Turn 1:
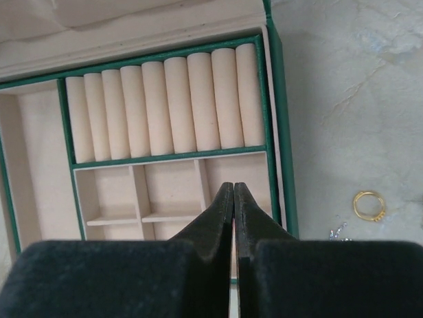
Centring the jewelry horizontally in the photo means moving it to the left.
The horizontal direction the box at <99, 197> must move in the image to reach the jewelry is right.
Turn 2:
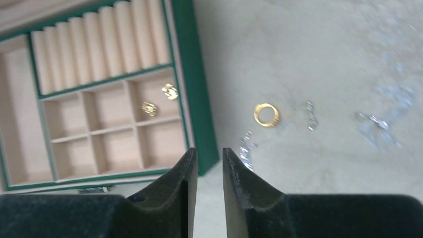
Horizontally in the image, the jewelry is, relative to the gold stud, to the right.
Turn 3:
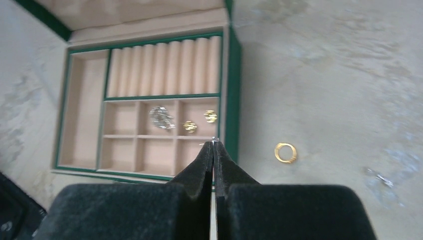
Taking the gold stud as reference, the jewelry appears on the right side in the photo.
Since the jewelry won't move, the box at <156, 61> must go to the right in the image to meet it.
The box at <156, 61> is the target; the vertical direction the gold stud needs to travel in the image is up.
